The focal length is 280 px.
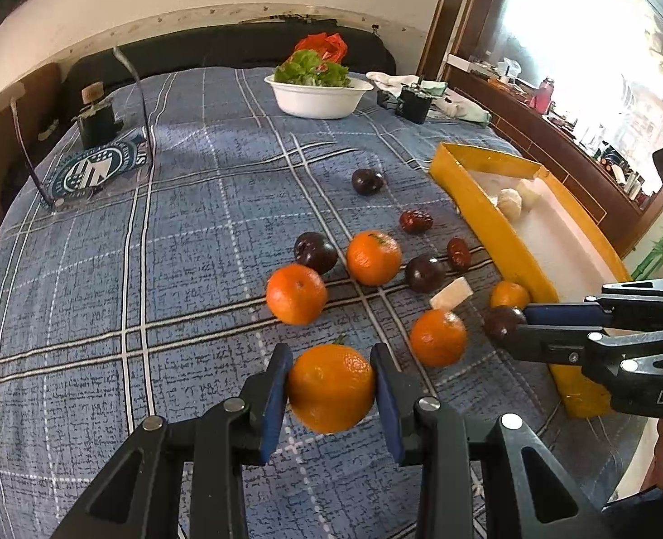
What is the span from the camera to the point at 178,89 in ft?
1.276

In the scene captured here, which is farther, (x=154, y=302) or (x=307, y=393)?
(x=154, y=302)

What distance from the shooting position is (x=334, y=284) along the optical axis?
0.186 metres

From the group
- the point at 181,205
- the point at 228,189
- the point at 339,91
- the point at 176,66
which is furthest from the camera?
the point at 176,66

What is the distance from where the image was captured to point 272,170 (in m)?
0.257

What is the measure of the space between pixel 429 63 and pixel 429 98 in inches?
54.13

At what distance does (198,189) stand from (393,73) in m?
1.640

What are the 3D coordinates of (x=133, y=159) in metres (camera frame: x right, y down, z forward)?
(-0.225, -0.127, 0.241)

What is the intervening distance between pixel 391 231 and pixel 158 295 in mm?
186

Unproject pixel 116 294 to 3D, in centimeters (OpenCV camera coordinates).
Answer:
(-14.7, 1.5, 14.8)

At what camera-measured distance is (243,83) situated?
1.439 ft

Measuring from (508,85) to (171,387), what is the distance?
148.6cm

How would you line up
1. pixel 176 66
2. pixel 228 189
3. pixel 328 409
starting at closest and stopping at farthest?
pixel 328 409 → pixel 228 189 → pixel 176 66

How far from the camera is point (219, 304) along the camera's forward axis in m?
0.161

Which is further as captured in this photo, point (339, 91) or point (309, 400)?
point (339, 91)

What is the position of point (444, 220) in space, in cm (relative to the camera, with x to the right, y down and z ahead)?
(11.1, -4.9, 25.4)

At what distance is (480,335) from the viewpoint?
6.98 inches

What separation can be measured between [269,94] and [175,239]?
0.356m

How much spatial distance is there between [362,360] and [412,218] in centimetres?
15.1

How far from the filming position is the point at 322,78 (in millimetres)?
337

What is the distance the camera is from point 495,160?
1.041ft

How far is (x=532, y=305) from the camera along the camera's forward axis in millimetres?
134

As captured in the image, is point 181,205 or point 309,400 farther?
point 181,205
